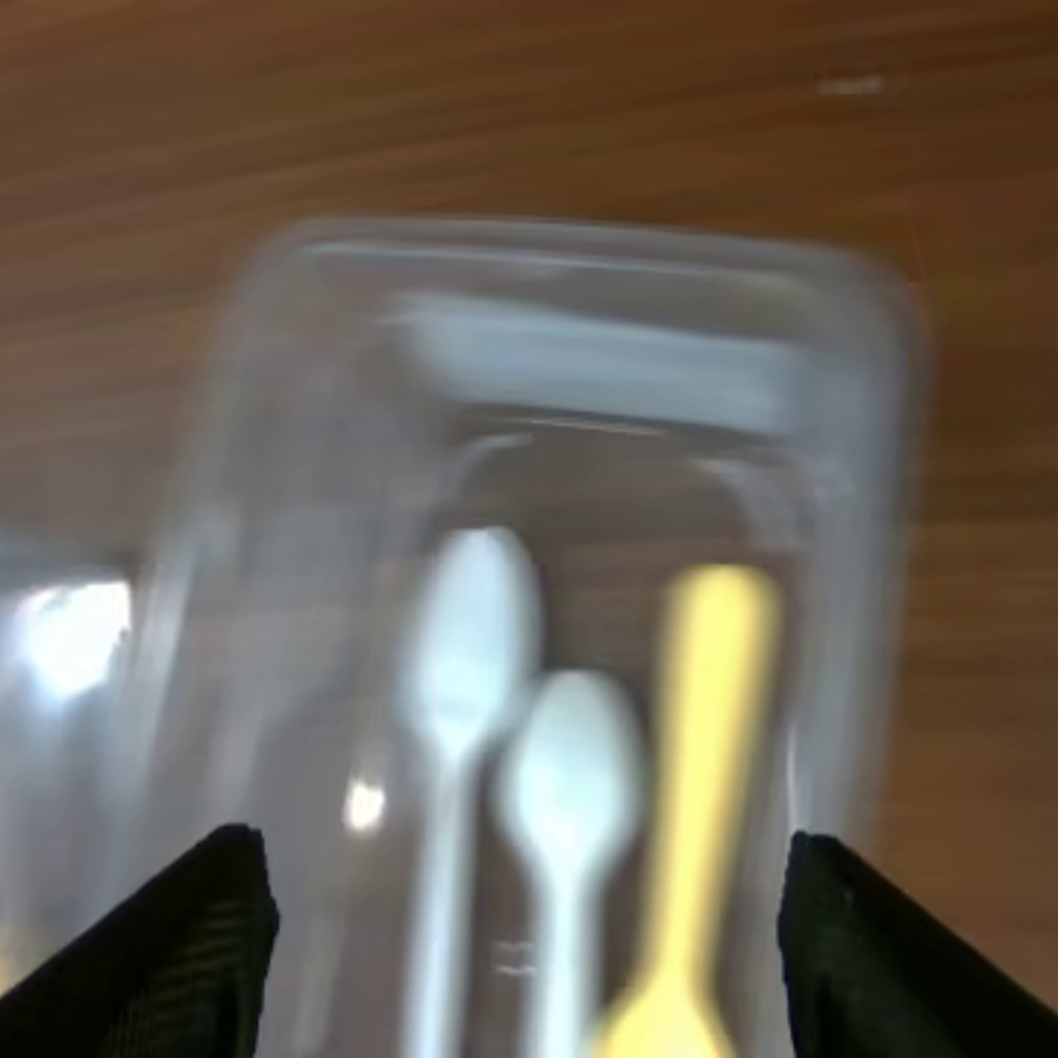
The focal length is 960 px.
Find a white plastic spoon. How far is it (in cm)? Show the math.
Location: (477, 621)
Opposite edges: (408, 955), (495, 529)
Size in the image = sqrt((495 - 408)^2 + (955 - 529)^2) = 435 px
Physical size: about 12.0 cm
Depth = focal length * physical size / size in the image = 960 * 12.0 / 435 = 26.5 cm
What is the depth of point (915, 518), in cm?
25.2
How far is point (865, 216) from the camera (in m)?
0.27
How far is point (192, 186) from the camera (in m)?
0.33
